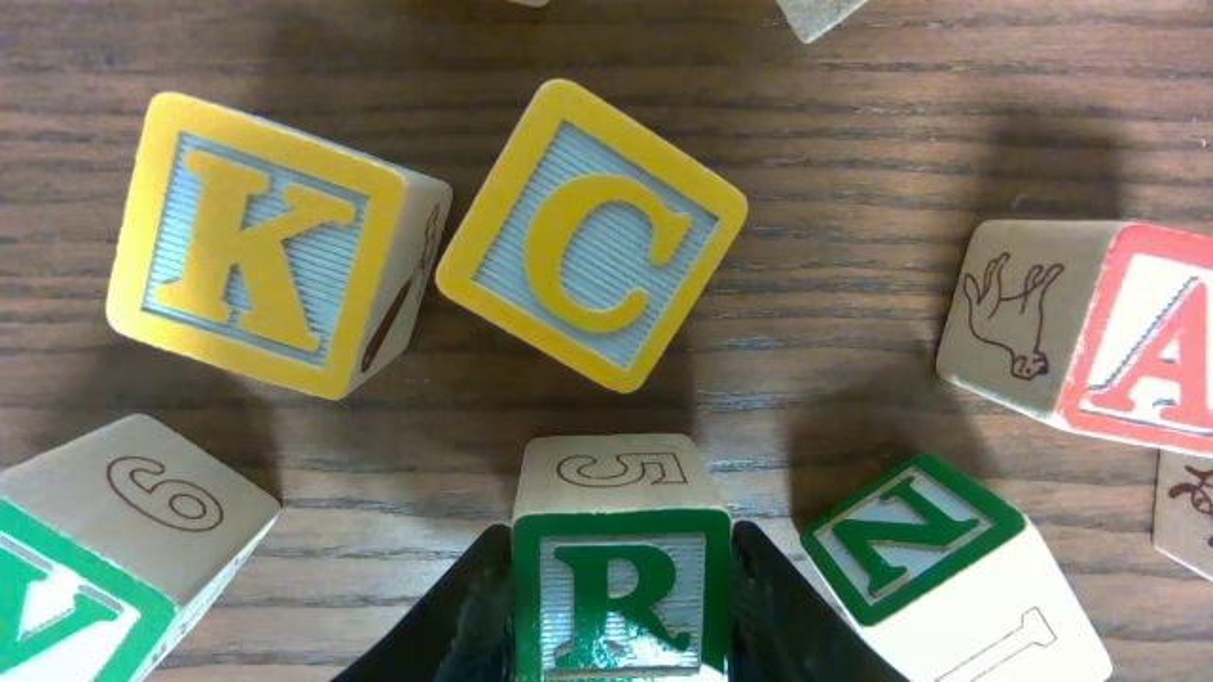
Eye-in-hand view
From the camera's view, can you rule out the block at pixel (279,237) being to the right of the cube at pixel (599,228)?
Yes.

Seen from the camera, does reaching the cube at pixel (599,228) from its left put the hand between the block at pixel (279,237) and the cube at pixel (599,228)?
Yes.

